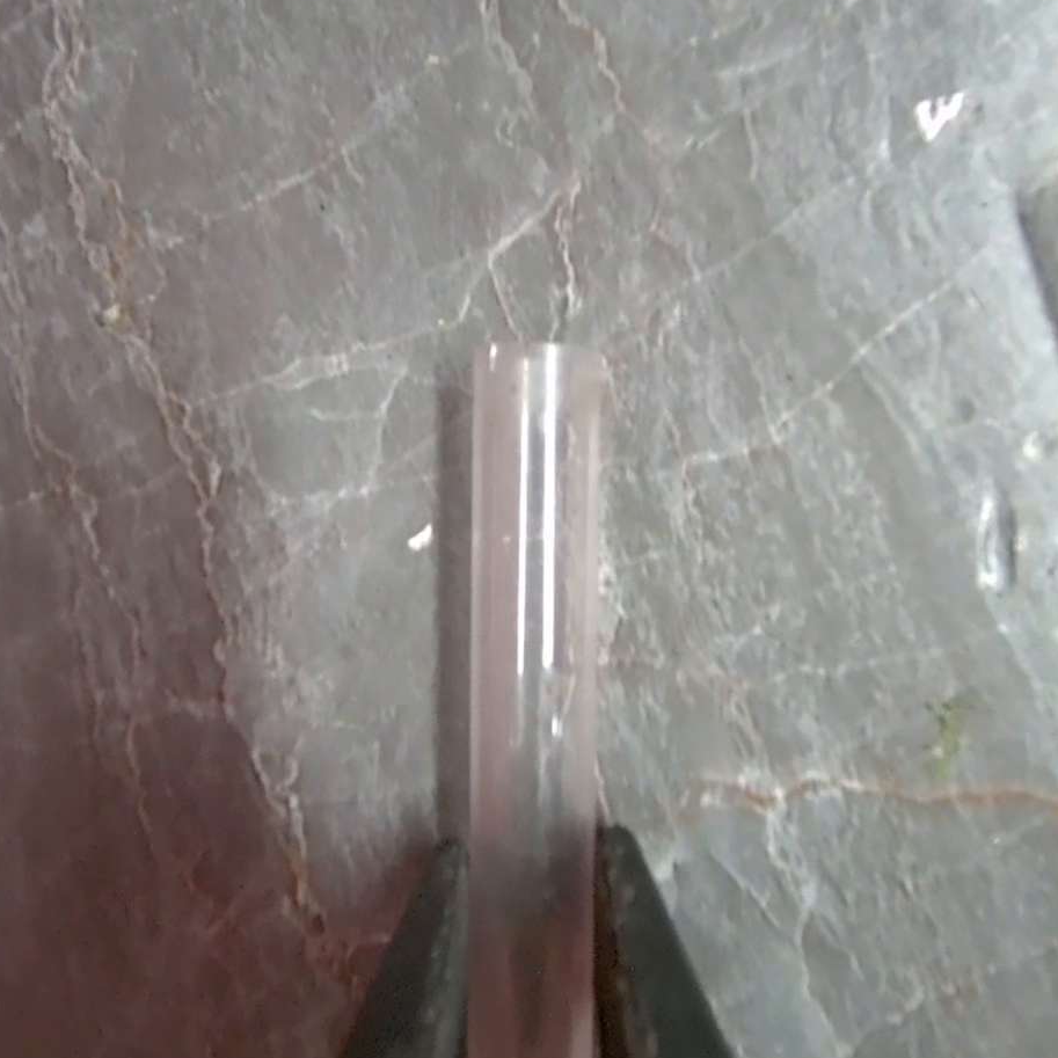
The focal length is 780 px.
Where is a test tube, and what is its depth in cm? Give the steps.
Position in the image: (508, 833)
Edge pixels: (470, 736), (594, 738)
Size in pixels = √((594 - 470)² + (738 - 736)²) = 124 px
Actual size ≈ 1.6 cm
Distance = focal length · actual size / size in pixels = 780 · 1.6 / 124 = 10.1 cm
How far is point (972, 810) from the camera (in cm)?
9.2
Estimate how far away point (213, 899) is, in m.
0.108
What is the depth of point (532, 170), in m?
0.103
